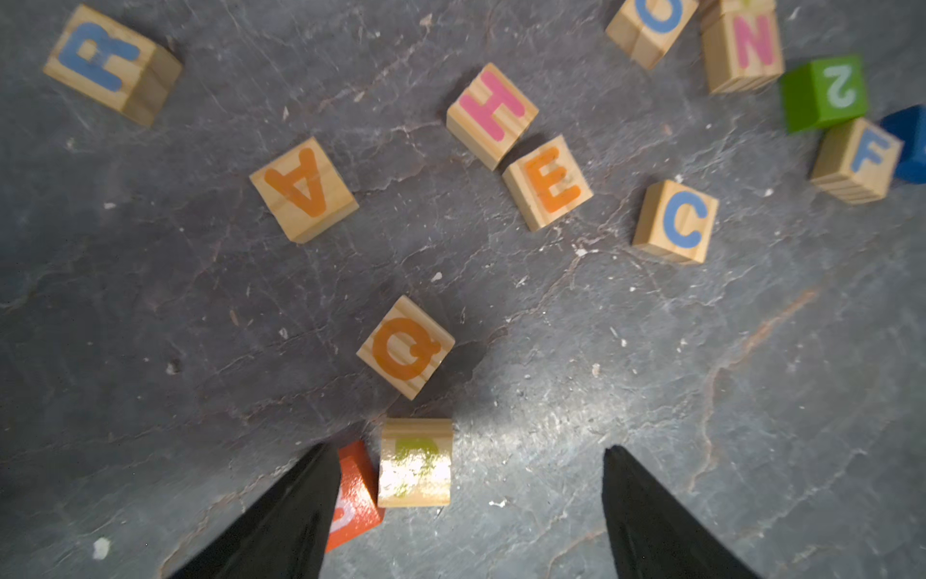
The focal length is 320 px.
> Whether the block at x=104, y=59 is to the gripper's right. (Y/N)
N.
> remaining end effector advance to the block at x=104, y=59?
83 millimeters.
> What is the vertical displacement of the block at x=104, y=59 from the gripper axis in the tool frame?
Up: 103 millimeters.
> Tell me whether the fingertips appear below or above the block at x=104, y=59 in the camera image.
Below.
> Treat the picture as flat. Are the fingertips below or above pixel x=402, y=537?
Above.
